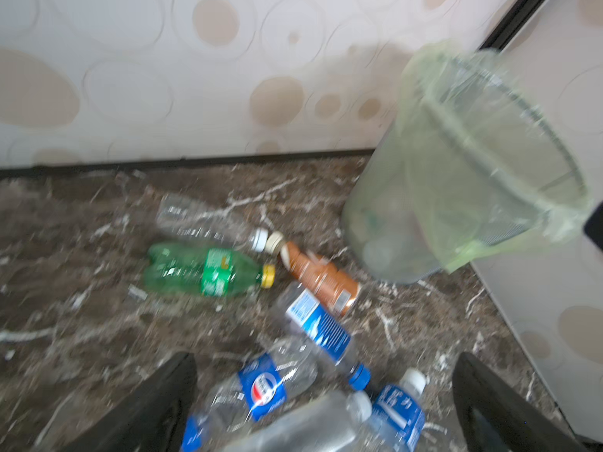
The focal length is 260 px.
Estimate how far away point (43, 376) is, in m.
0.276
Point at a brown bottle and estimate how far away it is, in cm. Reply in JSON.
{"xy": [330, 283], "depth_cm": 38.7}
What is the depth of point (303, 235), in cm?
47.8
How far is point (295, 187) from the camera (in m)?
0.527
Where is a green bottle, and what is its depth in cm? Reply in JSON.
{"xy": [217, 272], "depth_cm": 33.4}
